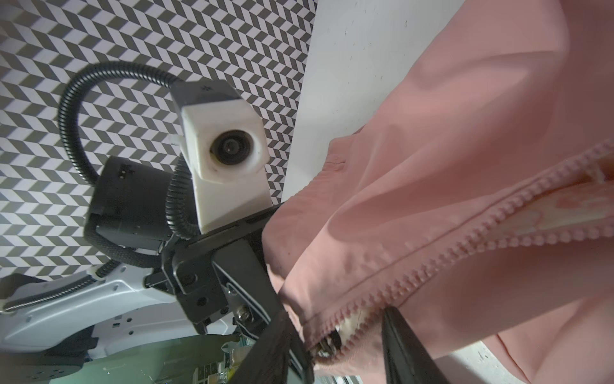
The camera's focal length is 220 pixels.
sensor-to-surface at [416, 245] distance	86 mm
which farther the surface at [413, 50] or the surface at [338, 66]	the surface at [338, 66]
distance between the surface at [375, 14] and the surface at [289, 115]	353 mm
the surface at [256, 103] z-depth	613 mm
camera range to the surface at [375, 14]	384 mm
